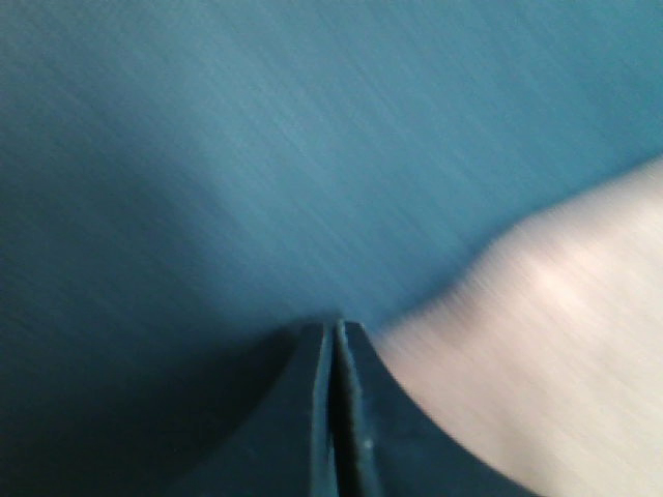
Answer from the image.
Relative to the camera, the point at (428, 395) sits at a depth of 13 centimetres.
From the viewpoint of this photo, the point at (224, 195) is 13 centimetres away.
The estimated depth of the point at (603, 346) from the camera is 16 centimetres.
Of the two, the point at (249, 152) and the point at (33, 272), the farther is the point at (249, 152).
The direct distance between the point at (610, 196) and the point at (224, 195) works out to 14 centimetres.
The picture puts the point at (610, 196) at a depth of 18 centimetres.
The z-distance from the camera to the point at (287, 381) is 9 centimetres.
